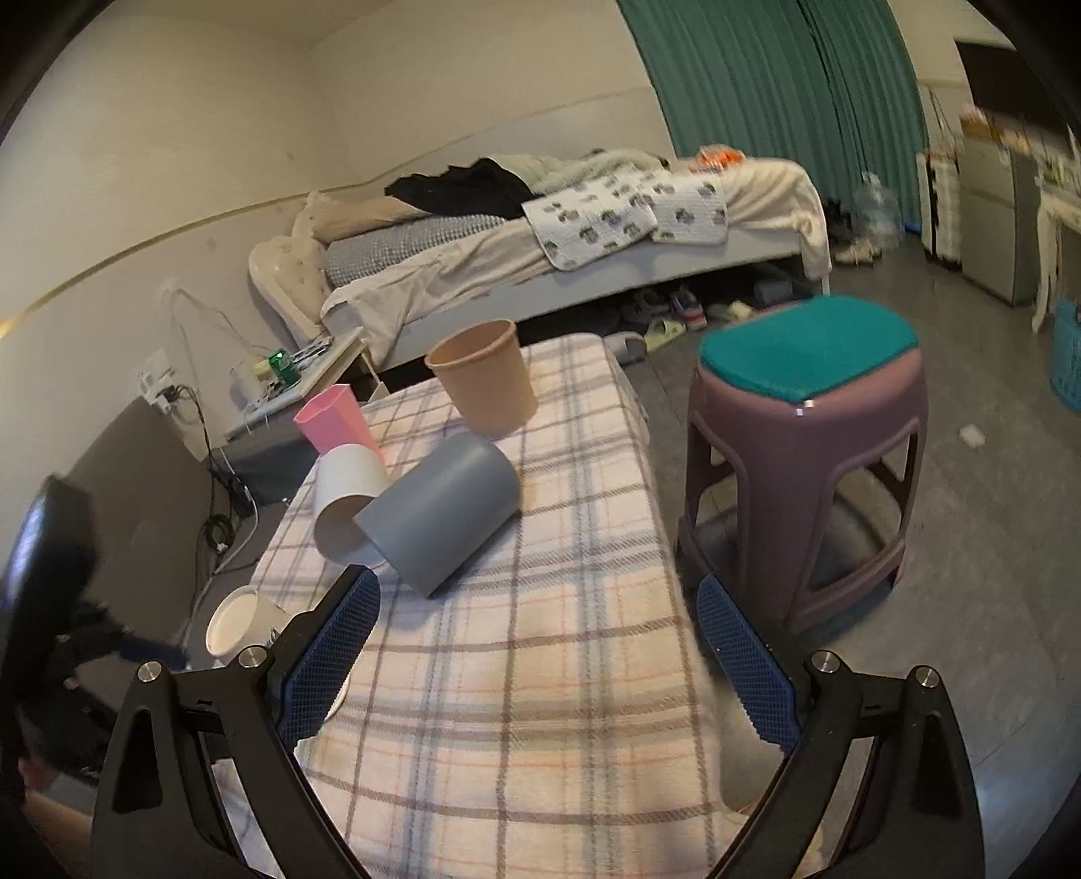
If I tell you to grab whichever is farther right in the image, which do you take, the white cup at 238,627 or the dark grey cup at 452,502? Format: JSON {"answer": "the dark grey cup"}
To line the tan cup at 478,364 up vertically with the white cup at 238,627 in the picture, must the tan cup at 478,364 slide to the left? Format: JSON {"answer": "yes"}
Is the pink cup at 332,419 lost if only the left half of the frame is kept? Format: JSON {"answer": "no"}
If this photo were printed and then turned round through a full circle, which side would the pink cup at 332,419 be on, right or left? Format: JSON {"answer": "left"}
